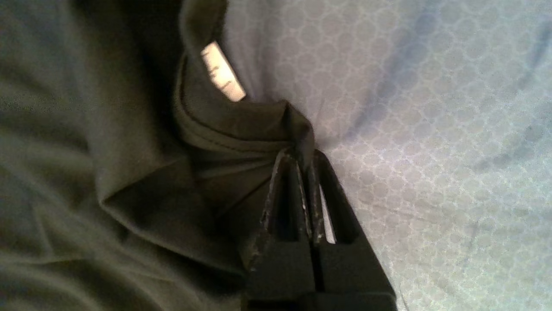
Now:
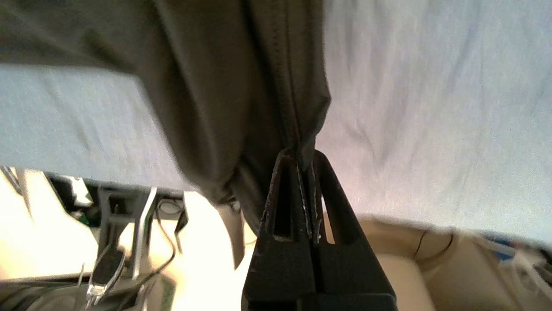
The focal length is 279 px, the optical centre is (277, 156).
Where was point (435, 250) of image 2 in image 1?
out of view
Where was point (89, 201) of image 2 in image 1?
out of view
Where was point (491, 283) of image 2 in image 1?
out of view
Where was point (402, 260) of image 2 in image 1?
out of view
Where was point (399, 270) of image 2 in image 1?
out of view
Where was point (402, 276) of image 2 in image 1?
out of view
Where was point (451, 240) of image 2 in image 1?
out of view
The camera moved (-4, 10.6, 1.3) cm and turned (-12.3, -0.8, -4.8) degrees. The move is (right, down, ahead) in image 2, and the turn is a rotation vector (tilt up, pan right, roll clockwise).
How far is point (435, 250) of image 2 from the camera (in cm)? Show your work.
Match in image 1: out of view, so can't triangulate
Depth ≈ 104.0 cm
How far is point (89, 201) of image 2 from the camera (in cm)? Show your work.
Match in image 1: out of view, so can't triangulate
Depth ≈ 69.8 cm
